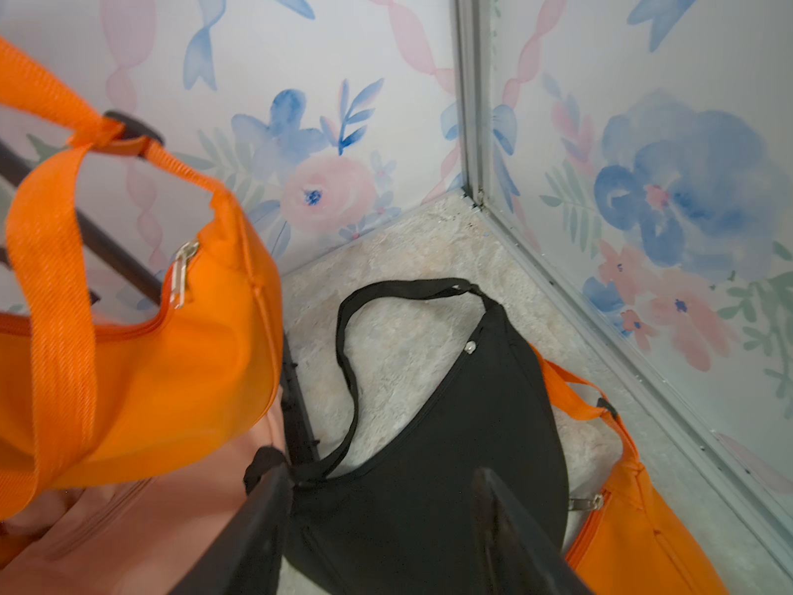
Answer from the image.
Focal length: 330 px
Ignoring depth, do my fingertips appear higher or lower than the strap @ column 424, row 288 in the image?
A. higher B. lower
B.
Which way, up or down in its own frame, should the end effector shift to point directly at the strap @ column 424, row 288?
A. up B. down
B.
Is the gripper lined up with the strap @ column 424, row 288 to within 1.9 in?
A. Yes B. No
B.
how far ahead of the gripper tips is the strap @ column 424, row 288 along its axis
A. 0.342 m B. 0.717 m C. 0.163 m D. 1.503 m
A.
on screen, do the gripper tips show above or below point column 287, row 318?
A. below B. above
A.
